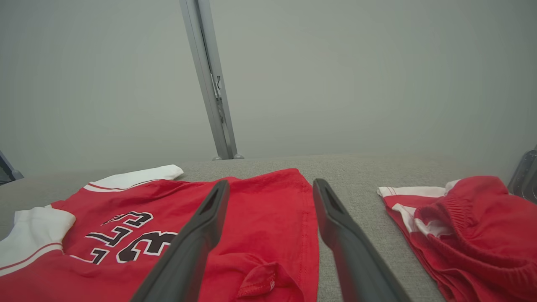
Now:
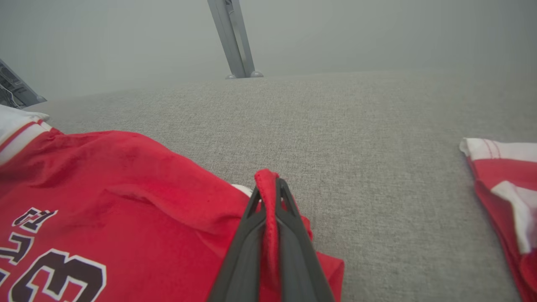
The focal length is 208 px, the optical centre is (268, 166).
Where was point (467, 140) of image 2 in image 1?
[379, 188]
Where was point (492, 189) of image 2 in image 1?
[392, 208]
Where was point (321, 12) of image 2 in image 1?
[286, 117]
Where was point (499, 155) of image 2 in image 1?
[395, 193]
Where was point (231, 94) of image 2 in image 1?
[234, 169]
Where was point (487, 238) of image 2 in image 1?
[395, 232]
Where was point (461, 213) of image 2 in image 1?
[381, 222]
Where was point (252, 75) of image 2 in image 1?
[235, 157]
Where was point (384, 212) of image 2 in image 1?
hidden
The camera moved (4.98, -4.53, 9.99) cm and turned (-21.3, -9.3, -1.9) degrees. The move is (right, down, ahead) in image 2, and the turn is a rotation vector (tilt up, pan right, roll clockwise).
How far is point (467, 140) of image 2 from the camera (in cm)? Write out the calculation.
In image 1: (379, 188)
Lens distortion: too large to triangulate
Estimated depth: about 14.6 cm
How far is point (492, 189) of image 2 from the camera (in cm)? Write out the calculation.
In image 1: (392, 208)
Lens distortion: too large to triangulate
Estimated depth: about 11.5 cm
